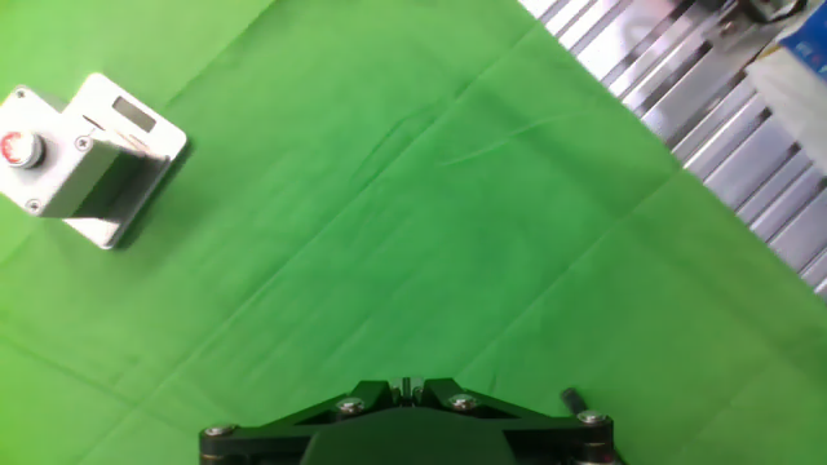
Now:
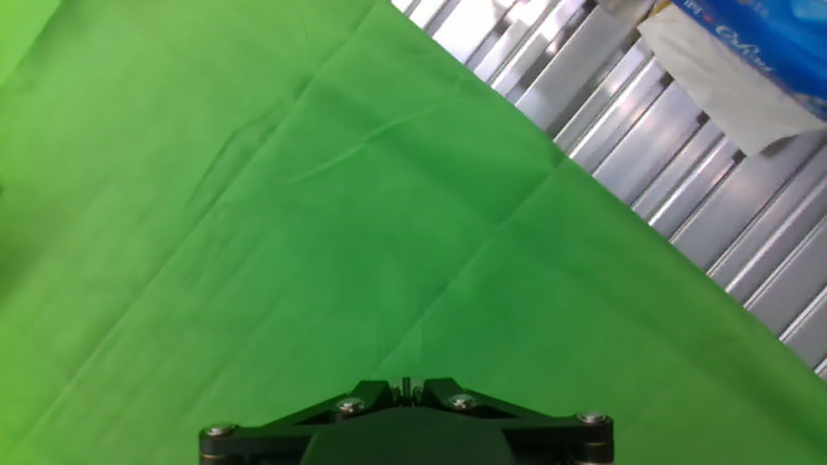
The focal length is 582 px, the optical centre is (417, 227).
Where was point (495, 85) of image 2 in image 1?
[625, 101]
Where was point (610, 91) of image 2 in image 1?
[719, 117]
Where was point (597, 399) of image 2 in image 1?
[692, 384]
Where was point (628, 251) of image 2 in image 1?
[732, 250]
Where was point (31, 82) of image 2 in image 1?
[237, 61]
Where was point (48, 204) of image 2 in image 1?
[234, 164]
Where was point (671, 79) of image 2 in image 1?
[769, 113]
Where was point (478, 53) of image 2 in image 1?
[611, 75]
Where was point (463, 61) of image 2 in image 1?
[599, 79]
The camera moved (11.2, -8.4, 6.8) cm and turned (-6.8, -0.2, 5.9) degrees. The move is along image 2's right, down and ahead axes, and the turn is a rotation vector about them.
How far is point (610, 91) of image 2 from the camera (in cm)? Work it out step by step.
Same point in image 1: (719, 117)
Lens distortion: small
Corrected for the turn = (719, 117) rotated by (6.8, 0.2, -5.9) degrees = (715, 11)
Disparity in x = 715 − 610 = 105 px
Pixels from centre = 715 − 417 = 298 px
Depth = (focal length × move right − pixels from centre × move ahead) ÷ disparity = (582 × 11.2 − 298 × 6.8) ÷ 105 = (6518.4 − 2026.4) ÷ 105 = 4492 ÷ 105 = 42.8 cm
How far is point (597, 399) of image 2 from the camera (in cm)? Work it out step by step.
Same point in image 1: (692, 384)
Lens distortion: small
Corrected for the turn = (692, 384) rotated by (6.8, 0.2, -5.9) degrees = (699, 284)
Disparity in y = 284 − 399 = -115 px
Pixels from centre = 284 − 227 = 57 px
Depth = (focal length × move down − pixels from centre × move ahead) ÷ disparity = (582 × (-8.4) − 57 × 6.8) ÷ (-115) = (-4888.8 − 387.6) ÷ (-115) = -5276.4 ÷ (-115) = 45.9 cm
